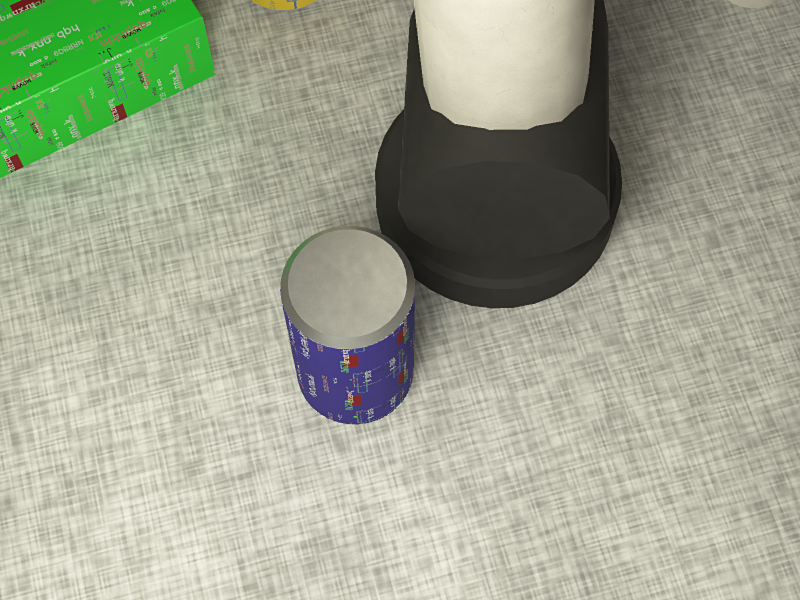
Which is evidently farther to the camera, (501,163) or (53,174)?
(53,174)

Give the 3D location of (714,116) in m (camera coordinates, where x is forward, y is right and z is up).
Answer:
(0.841, 0.194, 0.113)

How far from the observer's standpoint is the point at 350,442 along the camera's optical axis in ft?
2.482

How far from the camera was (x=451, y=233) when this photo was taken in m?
0.728

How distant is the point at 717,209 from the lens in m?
0.815

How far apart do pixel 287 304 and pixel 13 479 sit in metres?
0.205

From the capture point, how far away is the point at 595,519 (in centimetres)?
73.9

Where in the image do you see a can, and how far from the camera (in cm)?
(350, 323), 65.3 cm

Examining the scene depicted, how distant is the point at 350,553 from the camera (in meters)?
0.731

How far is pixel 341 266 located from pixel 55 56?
0.243 metres

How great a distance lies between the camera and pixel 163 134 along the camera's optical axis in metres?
0.837

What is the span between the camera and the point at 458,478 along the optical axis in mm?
748

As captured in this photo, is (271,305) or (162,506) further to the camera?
(271,305)

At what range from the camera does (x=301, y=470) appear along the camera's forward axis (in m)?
0.750

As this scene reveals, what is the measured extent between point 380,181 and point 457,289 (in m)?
0.077

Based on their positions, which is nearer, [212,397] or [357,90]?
[212,397]

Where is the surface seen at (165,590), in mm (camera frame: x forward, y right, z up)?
(724, -125, -154)

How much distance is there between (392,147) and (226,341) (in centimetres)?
14.8
